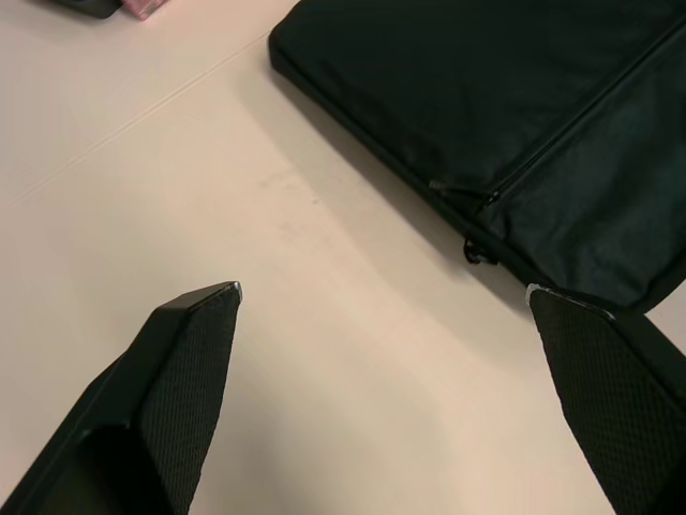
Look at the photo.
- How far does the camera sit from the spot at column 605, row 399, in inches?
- about 2.8 in
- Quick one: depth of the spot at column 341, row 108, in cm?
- about 26.4 cm
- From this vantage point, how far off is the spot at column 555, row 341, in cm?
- about 9.0 cm
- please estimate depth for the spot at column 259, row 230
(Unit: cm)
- about 26.3 cm
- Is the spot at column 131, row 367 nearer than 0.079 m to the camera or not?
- yes
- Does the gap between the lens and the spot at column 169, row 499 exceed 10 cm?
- no
